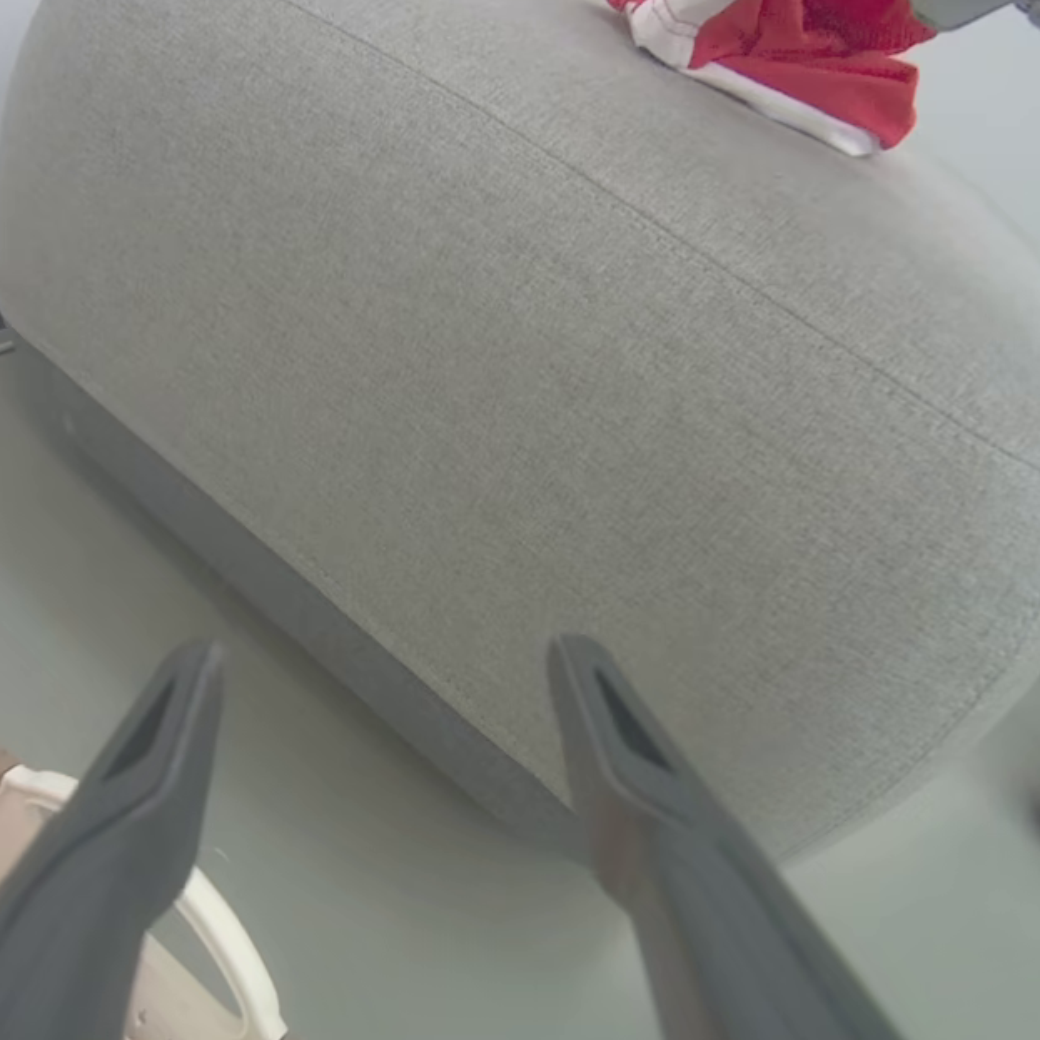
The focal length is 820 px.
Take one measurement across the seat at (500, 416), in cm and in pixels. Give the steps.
Actual size: about 32.9 cm
Endpoints: (352, 692), (682, 79)
Size in the image = sqrt((682 - 352)^2 + (692 - 79)^2) = 696 px
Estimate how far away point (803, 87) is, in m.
0.359
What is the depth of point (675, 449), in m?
0.297
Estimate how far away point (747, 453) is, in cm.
28.7
